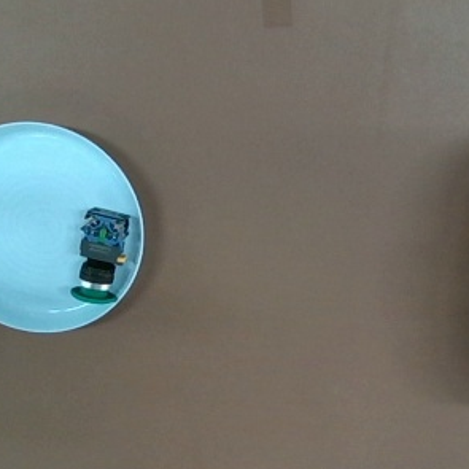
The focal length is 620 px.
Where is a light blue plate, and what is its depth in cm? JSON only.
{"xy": [15, 191], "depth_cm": 53.7}
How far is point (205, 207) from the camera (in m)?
0.543
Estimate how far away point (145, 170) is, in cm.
53.5
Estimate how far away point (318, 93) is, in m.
0.519
